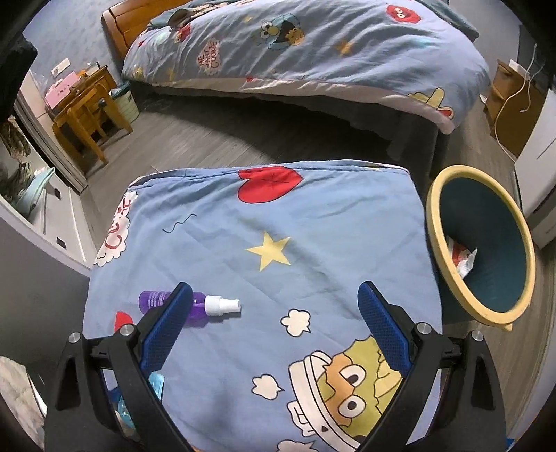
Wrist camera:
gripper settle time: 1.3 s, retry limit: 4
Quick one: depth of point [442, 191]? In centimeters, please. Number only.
25.0
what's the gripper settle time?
1.3 s
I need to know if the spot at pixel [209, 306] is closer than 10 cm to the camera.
No
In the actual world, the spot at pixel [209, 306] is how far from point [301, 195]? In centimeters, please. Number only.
18.2
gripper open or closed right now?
open
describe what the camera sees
A black two-fingered gripper is over a blue cartoon-print cloth with a purple and white object on it, with a round open container to the right and matching bedding in the background.
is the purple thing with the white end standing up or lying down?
lying down
